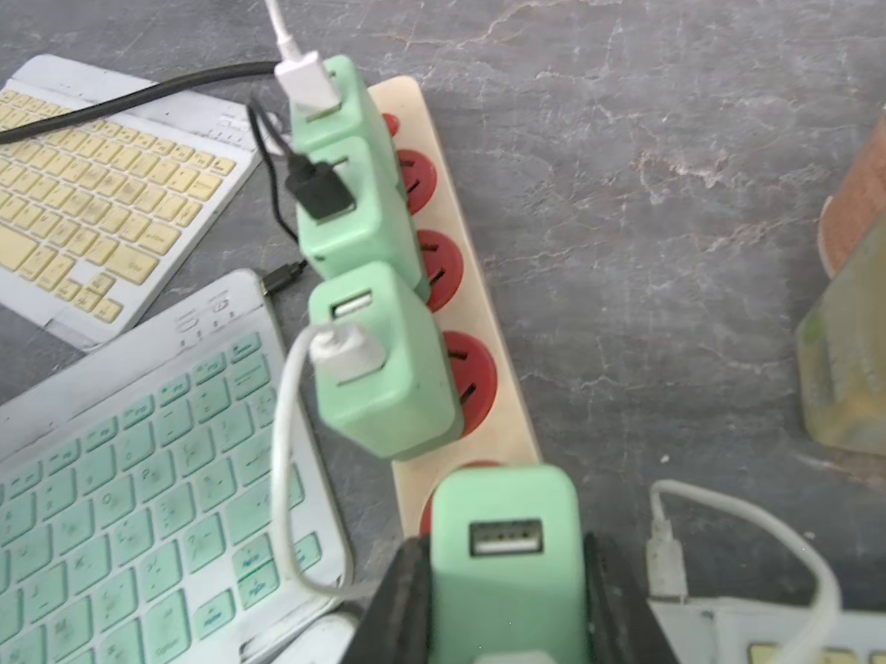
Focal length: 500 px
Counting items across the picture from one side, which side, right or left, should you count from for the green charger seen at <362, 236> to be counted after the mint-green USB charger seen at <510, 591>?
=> right
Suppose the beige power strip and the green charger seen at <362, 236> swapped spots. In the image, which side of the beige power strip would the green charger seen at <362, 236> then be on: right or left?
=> right
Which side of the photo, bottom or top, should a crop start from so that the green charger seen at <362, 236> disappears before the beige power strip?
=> top
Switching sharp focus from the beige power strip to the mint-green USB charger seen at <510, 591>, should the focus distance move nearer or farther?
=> nearer
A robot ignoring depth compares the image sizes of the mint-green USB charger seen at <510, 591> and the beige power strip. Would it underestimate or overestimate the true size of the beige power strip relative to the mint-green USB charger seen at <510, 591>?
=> underestimate
